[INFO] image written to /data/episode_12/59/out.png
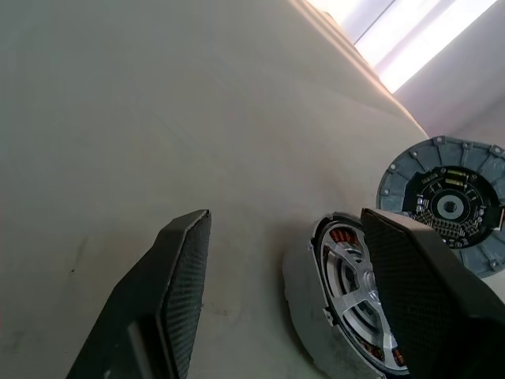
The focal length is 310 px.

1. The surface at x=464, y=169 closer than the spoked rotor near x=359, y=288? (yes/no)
No.
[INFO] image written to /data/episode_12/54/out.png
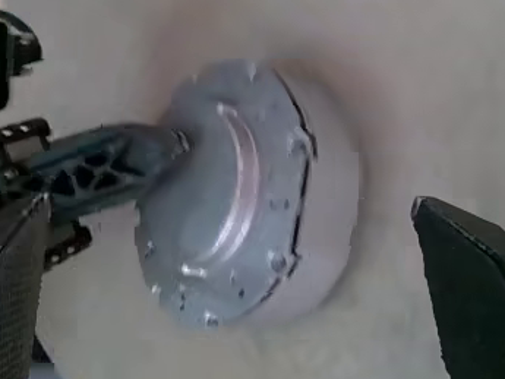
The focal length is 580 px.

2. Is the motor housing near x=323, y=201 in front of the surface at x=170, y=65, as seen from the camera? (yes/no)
Yes.
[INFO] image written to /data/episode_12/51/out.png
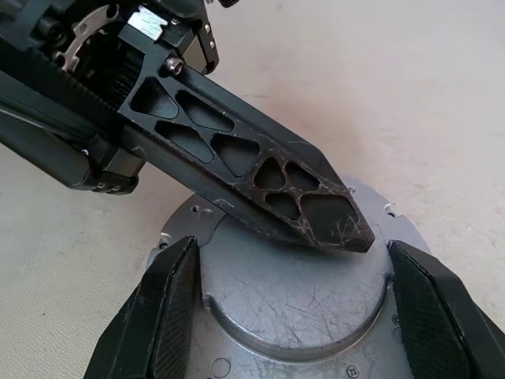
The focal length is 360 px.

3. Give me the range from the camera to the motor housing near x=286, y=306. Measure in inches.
Approx. 3.6 in.
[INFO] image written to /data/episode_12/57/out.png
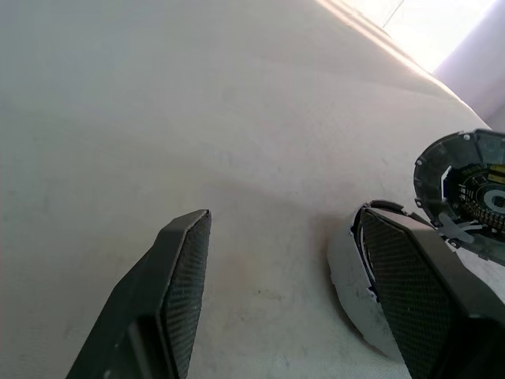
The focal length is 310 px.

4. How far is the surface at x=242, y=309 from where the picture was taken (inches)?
Approx. 5.9 in.
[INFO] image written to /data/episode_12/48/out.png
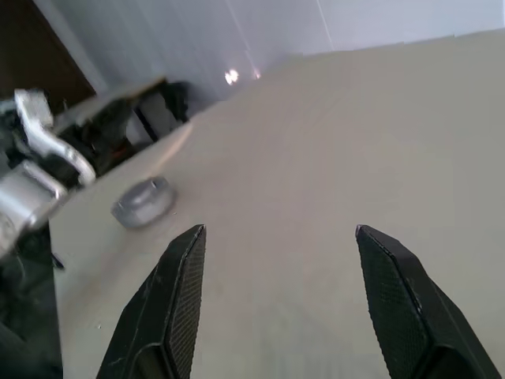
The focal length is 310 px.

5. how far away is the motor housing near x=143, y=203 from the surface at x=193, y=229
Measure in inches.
Approx. 15.0 in.
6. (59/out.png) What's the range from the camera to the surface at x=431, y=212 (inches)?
Approx. 8.7 in.
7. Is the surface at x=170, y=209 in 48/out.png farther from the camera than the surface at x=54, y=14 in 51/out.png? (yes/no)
Yes.
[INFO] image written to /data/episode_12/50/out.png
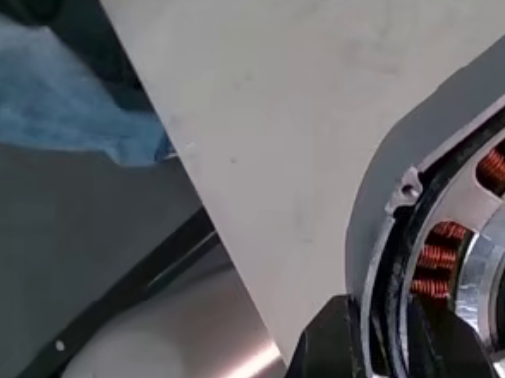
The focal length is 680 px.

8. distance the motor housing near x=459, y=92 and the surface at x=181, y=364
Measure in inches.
Approx. 12.9 in.
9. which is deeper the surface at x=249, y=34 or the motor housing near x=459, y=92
The surface at x=249, y=34.
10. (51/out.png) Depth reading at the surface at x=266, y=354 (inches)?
Approx. 3.5 in.
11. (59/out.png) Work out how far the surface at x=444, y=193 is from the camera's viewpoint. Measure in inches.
Approx. 8.6 in.
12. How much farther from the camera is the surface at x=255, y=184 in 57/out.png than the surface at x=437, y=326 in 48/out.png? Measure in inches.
5.8 in.
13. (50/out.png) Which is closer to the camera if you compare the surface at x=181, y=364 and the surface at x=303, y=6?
The surface at x=303, y=6.
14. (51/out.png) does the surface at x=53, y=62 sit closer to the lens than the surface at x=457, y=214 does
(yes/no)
Yes.
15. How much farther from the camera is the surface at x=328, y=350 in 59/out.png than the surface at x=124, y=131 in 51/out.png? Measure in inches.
2.1 in.
